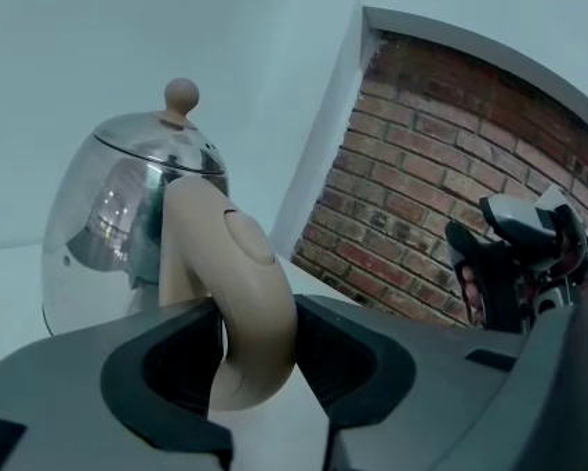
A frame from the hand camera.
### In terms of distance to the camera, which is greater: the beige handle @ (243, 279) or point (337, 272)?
point (337, 272)

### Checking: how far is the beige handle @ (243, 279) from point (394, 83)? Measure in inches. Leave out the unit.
24.2

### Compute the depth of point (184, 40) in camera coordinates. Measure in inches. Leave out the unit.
7.1

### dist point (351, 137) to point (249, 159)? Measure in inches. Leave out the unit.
11.0

